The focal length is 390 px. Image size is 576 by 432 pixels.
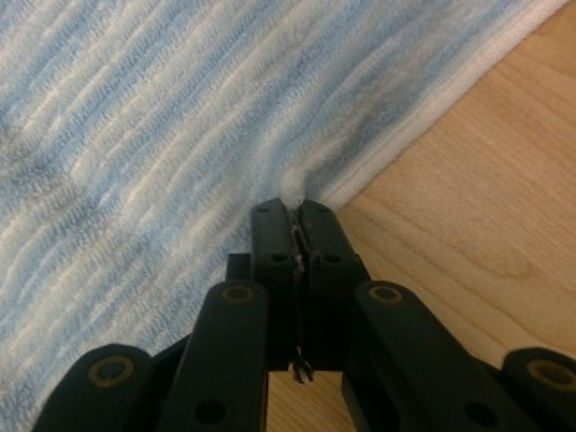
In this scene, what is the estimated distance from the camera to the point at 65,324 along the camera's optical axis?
4.35 inches

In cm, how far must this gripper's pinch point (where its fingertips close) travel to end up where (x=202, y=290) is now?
2.8

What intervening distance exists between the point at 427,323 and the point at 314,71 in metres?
0.077

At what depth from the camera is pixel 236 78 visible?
112mm

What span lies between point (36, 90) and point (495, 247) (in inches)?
5.59

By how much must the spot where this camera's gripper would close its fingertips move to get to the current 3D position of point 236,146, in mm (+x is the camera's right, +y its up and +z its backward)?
(-13, 27, -1)

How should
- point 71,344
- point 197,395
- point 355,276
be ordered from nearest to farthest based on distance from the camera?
point 197,395 < point 355,276 < point 71,344

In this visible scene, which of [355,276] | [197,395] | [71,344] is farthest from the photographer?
[71,344]

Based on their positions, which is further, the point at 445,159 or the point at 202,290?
the point at 445,159

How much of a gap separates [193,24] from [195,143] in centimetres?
3.4

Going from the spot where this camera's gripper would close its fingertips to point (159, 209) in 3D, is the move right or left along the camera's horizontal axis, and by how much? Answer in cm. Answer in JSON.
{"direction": "left", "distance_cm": 3.5}

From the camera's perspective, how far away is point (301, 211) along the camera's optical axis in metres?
0.093

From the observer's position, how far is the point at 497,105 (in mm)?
119

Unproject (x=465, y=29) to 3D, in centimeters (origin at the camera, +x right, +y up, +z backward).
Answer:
(5.0, 5.3, -11.7)

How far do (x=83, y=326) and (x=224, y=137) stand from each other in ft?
0.229

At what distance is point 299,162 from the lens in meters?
0.106

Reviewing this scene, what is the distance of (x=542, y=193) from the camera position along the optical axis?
12.1cm

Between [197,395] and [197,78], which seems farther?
[197,78]

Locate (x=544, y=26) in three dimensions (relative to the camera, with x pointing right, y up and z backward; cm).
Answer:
(7.3, 5.4, -11.9)

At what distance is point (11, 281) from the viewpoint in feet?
0.356

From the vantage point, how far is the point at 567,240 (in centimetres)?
12.2

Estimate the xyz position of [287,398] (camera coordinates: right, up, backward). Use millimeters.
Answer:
(0, -54, -116)

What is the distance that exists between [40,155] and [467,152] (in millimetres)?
125

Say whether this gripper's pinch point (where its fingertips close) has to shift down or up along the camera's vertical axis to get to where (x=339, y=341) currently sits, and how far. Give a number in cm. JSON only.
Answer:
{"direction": "down", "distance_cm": 1.9}

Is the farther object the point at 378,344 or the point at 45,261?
the point at 45,261

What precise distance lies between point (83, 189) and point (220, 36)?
0.060 m

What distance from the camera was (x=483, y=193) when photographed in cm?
11.9
